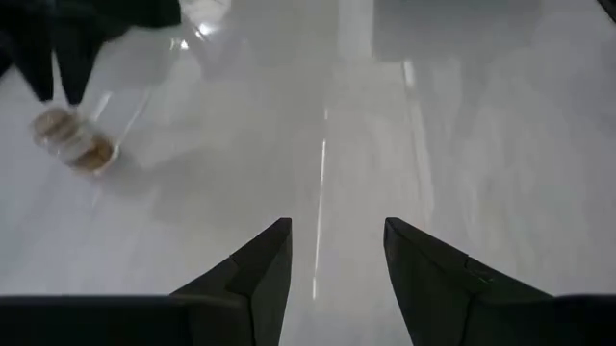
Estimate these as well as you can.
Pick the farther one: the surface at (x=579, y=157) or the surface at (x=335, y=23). The surface at (x=335, y=23).
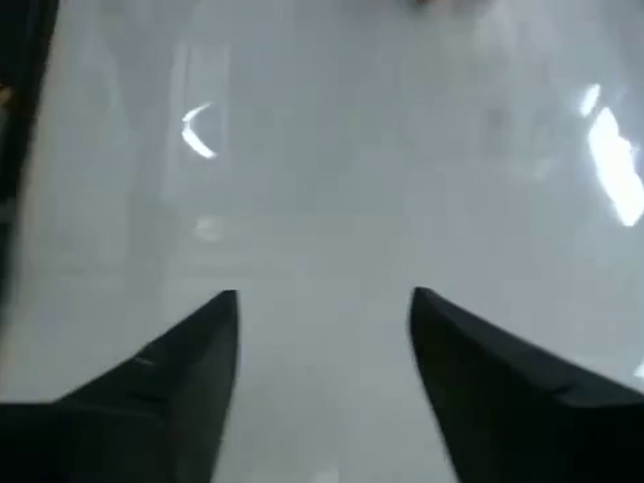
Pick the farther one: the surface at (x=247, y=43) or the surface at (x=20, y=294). The surface at (x=247, y=43).
